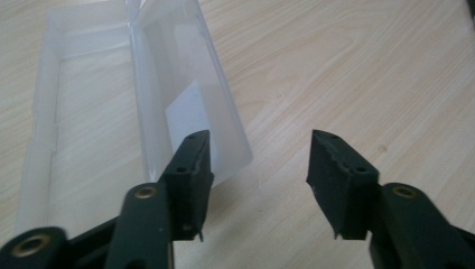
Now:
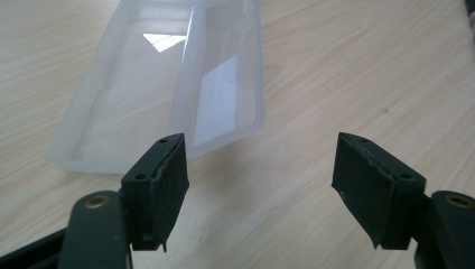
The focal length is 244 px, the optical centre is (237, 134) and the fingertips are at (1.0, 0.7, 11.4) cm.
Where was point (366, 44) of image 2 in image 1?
[359, 63]
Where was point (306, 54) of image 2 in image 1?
[291, 83]
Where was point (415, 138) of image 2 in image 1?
[420, 181]
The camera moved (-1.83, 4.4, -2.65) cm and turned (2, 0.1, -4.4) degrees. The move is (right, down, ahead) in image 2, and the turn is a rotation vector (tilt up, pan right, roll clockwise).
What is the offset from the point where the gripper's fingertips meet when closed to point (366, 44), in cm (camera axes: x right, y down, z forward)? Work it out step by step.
Match in image 1: (359, 63)
Lens distortion: small
Corrected for the turn = (359, 63) rotated by (-2, -0.1, 4.4) degrees = (362, 82)
Disparity in y = 82 - 44 = 38 px
Pixels from centre = 82 - 134 = -52 px
Depth = (focal length × move down - pixels from centre × move ahead) / disparity = (244 × 4.4 - (-52) × (-2.65)) / 38 = (1073.6 - 137.8) / 38 = 935.8 / 38 = 24.6 cm
Right of the camera ≈ 13.2 cm
Down from the camera ≈ -9.2 cm
From the fingertips = (right, down, depth) - fingertips = (13.2, -9.2, 24.6) - (1.0, 0.7, 11.4) = (12.2, -9.9, 13.2) cm
Between the fingers? no
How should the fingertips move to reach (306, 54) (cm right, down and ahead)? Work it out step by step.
Match in image 1: (291, 83)
Lens distortion: small
Corrected for the turn = (291, 83) rotated by (-2, -0.1, 4.4) degrees = (294, 96)
Disparity in y = 96 - 54 = 42 px
Pixels from centre = 96 - 134 = -38 px
Depth = (focal length × move down - pixels from centre × move ahead) / disparity = (244 × 4.4 - (-38) × (-2.65)) / 42 = (1073.6 - 100.7) / 42 = 972.9 / 42 = 23.2 cm
Right of the camera = (x - centre x) × depth / focal length = (306 - 237) × 23.2 / 244 = 6.6 cm
Down from the camera = (y - centre y) × depth / focal length = (54 - 134) × 23.2 / 244 = -7.6 cm
From the fingertips = (right, down, depth) - fingertips = (6.6, -7.6, 23.2) - (1.0, 0.7, 11.4) = (5.6, -8.3, 11.8) cm
Between the fingers? no
